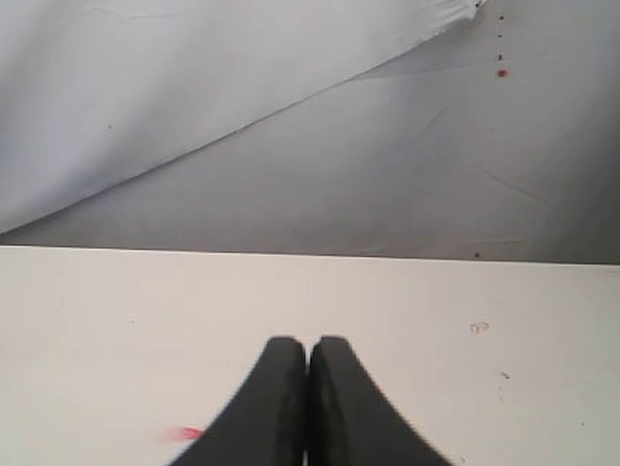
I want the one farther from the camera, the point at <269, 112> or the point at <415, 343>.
point at <269, 112>
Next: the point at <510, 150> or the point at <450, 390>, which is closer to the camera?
point at <450, 390>
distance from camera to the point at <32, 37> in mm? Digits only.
894
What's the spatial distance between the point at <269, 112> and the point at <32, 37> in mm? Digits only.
315
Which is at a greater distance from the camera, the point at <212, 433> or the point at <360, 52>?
point at <360, 52>
